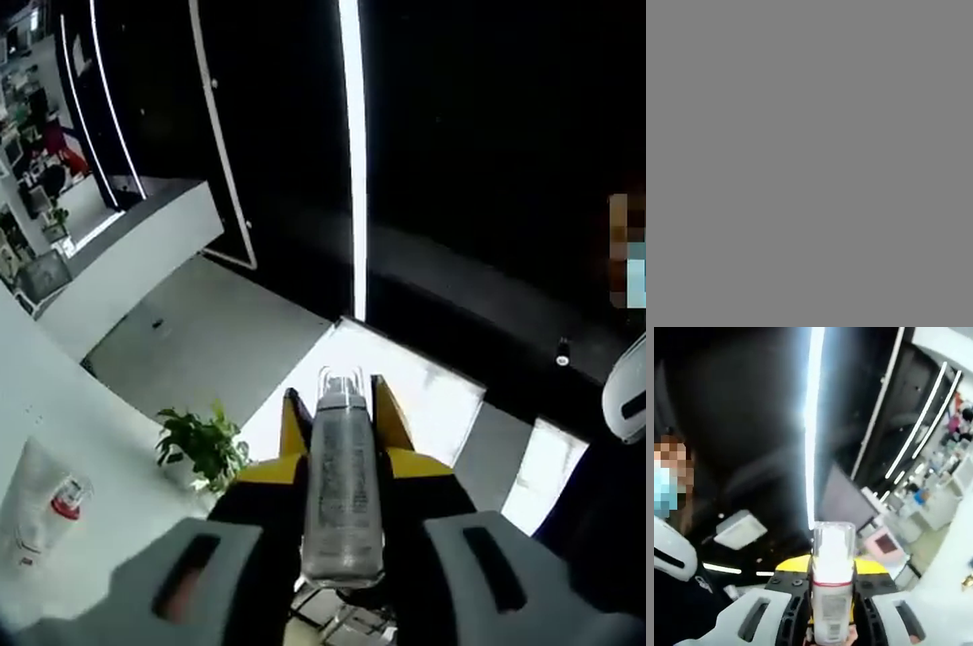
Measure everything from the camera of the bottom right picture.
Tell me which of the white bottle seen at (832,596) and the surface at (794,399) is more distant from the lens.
the surface at (794,399)
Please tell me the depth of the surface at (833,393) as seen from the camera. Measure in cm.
approx. 193.1 centimeters
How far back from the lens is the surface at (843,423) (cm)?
approx. 251.8 centimeters
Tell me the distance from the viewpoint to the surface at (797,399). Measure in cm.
approx. 174.9 centimeters
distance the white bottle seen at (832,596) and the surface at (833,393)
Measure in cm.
approx. 246.3 centimeters
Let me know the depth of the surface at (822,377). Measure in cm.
approx. 162.5 centimeters
